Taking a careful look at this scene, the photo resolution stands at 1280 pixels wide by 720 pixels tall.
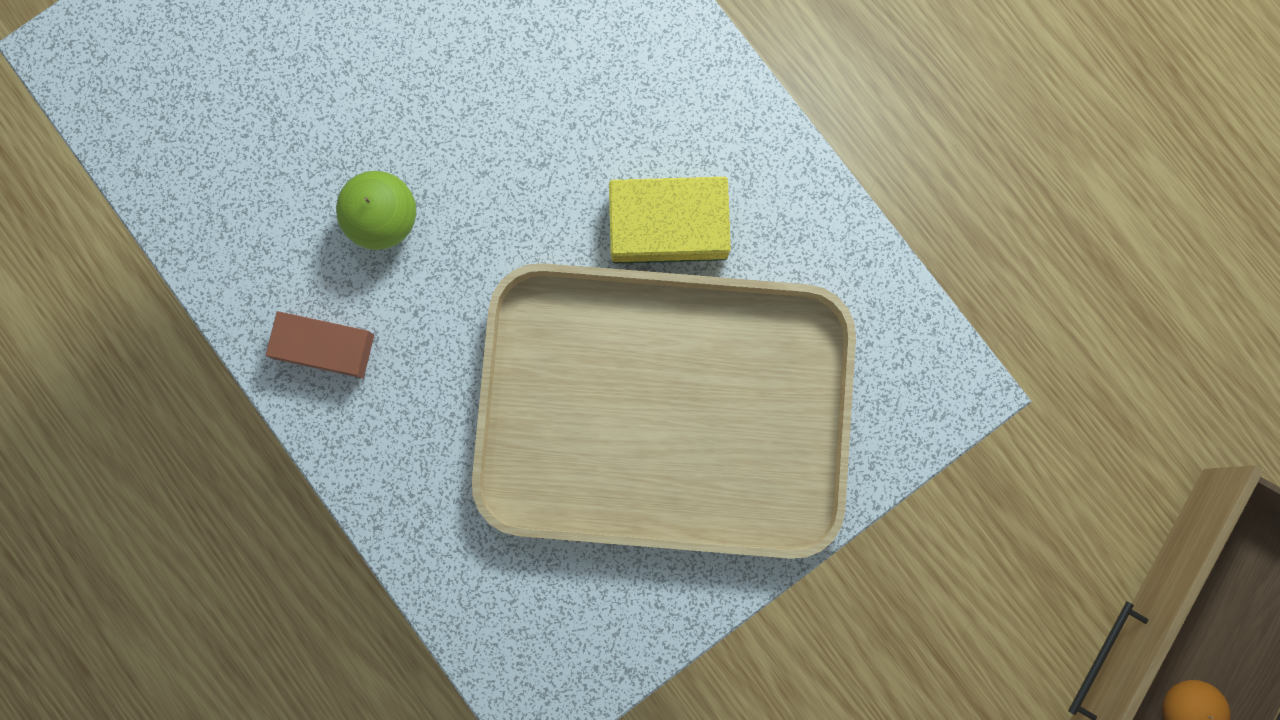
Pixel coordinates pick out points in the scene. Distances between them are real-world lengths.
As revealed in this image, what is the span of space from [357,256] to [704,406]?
0.321m

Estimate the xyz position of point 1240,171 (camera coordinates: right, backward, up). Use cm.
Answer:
(87.2, -182.4, 27.4)

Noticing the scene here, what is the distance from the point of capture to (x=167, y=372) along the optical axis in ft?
5.883

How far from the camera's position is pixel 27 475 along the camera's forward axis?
1776 millimetres

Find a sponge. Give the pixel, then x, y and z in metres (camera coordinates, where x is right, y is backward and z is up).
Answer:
[669,220], at (0.024, -1.034, 0.115)

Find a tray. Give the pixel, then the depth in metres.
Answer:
(665, 411), 1.049 metres

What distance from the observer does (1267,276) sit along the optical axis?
1806 mm

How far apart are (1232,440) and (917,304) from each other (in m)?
0.952

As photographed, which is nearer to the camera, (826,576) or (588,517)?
(588,517)

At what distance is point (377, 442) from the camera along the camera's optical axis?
3.443 feet

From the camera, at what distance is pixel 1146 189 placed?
1.822 meters

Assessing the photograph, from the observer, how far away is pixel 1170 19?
1.851 m

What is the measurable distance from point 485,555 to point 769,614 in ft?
2.629

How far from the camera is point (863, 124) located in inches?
72.19

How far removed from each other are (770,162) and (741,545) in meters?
0.326

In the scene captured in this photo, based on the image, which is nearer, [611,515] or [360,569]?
[611,515]

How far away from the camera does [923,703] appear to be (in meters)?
1.737

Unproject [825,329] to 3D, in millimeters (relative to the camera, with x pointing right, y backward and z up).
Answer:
(156, -1057, 26)
